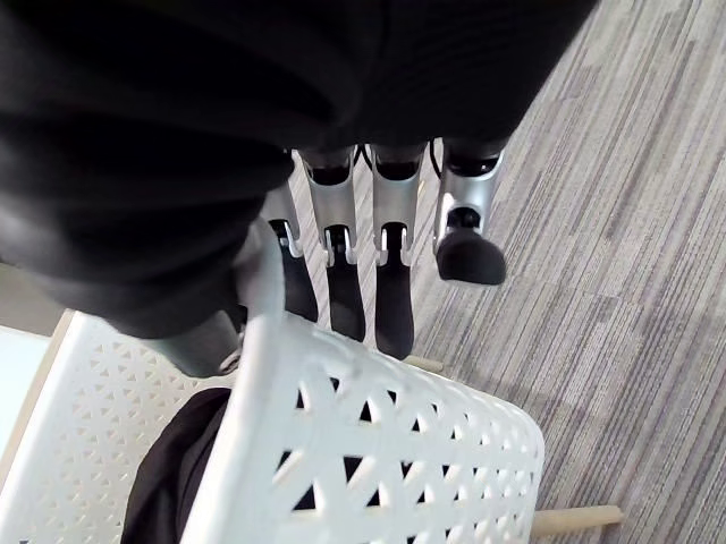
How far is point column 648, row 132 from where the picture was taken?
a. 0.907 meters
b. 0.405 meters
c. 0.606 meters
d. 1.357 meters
c
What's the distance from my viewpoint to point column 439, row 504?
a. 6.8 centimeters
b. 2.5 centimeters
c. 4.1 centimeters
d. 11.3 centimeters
d
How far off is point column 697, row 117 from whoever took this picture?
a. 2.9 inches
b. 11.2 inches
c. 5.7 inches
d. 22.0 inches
d
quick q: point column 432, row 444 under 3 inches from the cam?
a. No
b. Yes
a
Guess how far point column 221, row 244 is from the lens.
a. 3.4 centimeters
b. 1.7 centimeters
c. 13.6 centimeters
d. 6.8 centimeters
d
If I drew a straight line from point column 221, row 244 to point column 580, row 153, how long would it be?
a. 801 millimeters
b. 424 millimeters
a
